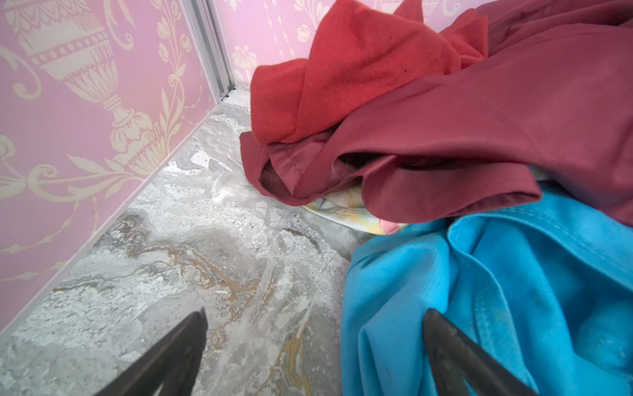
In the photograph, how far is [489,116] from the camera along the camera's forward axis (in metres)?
0.103

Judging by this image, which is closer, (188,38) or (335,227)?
(335,227)

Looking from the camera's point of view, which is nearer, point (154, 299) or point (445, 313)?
point (445, 313)

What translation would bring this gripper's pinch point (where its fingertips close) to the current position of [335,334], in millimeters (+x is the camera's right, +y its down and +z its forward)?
(14, 32, 47)

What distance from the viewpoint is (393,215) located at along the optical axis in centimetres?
11.6

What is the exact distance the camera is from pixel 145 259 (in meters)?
0.180

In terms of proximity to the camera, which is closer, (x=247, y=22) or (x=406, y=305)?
(x=406, y=305)

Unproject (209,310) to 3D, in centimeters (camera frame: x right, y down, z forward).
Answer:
(-7.3, 7.5, 15.3)

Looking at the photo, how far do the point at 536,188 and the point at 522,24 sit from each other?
0.232 metres

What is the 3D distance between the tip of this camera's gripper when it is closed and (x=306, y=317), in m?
0.060

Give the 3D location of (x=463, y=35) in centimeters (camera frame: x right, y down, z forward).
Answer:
(16.7, -16.5, 24.7)

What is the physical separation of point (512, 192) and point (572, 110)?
0.176 ft

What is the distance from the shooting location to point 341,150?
0.402 feet

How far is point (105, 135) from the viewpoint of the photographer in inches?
10.14

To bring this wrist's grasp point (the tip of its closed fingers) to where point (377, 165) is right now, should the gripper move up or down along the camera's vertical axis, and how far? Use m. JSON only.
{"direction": "up", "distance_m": 0.064}

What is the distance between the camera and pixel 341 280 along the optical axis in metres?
0.163

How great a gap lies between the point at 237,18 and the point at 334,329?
1.484 feet

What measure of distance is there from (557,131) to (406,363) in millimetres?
117

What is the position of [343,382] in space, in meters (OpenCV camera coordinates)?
(0.016, 0.094, 0.119)

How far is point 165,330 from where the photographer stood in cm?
14.6

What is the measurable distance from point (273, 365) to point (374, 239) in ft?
0.319

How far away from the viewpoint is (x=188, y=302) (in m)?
0.157

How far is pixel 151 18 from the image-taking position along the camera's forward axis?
0.978ft

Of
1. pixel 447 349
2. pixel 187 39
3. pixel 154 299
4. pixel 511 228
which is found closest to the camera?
pixel 447 349

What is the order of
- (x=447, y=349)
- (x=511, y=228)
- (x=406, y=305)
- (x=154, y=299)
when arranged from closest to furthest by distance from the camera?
(x=447, y=349), (x=406, y=305), (x=511, y=228), (x=154, y=299)

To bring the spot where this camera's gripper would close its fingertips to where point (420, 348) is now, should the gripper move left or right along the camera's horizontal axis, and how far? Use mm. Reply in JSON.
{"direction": "right", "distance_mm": 45}

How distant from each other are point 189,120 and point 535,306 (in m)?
0.463
